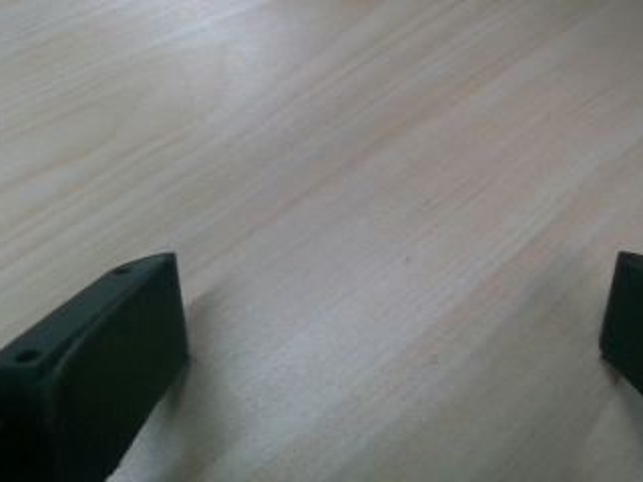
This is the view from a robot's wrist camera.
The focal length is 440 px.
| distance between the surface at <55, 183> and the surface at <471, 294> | 11.5 cm |
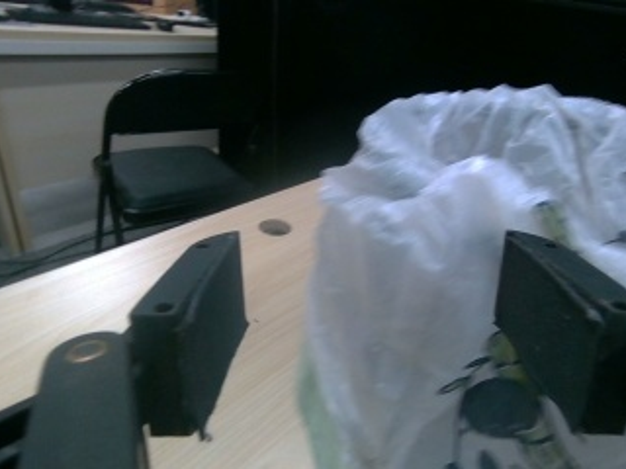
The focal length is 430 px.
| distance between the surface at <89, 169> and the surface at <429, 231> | 170.6 cm |
